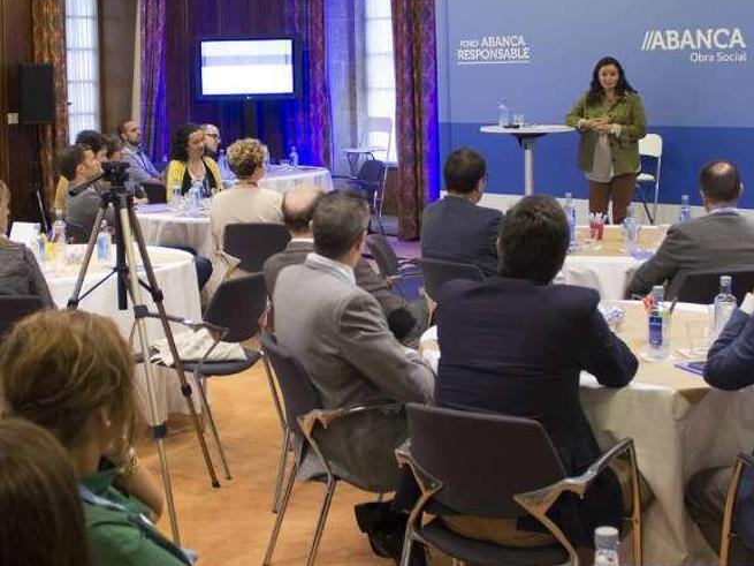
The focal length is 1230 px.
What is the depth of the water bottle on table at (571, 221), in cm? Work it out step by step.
Edge pixels: (567, 192), (575, 249)
Real size ≈ 29.1 cm
Size in pixels = √((575 − 567)² + (249 − 192)²) = 58 px
Depth = focal length × real size ÷ size in pixels = 1230 × 29.1 ÷ 58 = 617.1 cm
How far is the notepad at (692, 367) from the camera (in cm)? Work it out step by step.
Edge pixels: (674, 364), (705, 364)
Real size ≈ 9.3 cm
Size in pixels = 705 − 674 = 31 px
Depth = focal length × real size ÷ size in pixels = 1230 × 9.3 ÷ 31 = 369.0 cm
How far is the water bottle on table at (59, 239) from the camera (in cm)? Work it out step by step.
Edge pixels: (59, 210), (57, 262)
Real size ≈ 25.9 cm
Size in pixels = √((59 − 57)² + (262 − 210)²) = 52 px
Depth = focal length × real size ÷ size in pixels = 1230 × 25.9 ÷ 52 = 612.6 cm
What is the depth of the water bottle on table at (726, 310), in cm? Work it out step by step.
Edge pixels: (722, 275), (720, 333)
Real size ≈ 18.8 cm
Size in pixels = √((722 − 720)² + (333 − 275)²) = 58 px
Depth = focal length × real size ÷ size in pixels = 1230 × 18.8 ÷ 58 = 398.7 cm
